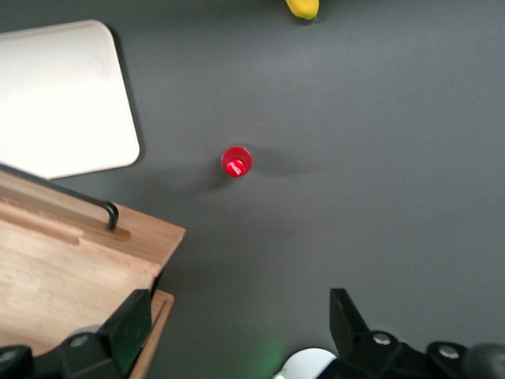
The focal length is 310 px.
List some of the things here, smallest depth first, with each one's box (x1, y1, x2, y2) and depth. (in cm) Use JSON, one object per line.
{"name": "red bottle", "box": [221, 145, 252, 178], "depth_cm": 44.7}
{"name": "white tray", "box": [0, 21, 139, 178], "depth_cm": 58.7}

